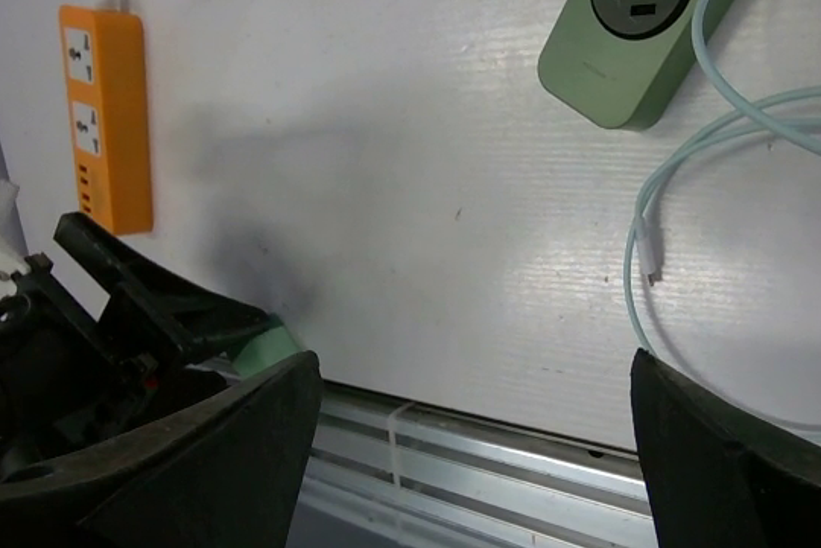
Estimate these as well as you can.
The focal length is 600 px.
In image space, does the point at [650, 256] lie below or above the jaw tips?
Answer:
Above.
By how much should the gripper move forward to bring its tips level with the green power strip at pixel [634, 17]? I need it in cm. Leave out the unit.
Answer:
12.2
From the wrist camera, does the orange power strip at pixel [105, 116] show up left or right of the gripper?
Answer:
left
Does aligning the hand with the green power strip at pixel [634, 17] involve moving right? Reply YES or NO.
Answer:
YES.
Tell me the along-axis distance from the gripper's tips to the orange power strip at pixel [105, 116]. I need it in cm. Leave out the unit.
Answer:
27.5
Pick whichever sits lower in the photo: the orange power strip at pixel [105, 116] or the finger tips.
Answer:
The finger tips.
